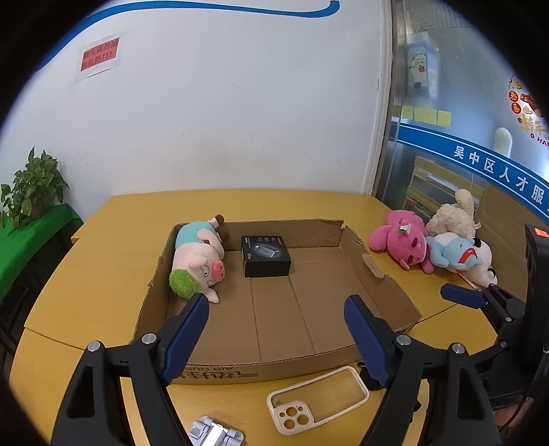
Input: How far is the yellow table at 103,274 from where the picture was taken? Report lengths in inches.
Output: Depth: 15.1 in.
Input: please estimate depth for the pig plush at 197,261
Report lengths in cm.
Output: Around 33.4 cm.
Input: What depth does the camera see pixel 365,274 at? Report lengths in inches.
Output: 17.6 in, roughly.
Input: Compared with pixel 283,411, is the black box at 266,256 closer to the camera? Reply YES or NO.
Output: NO.
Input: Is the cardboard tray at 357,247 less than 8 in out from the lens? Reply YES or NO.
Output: NO.
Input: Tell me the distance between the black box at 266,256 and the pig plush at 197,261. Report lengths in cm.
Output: Best guess: 15.7 cm.
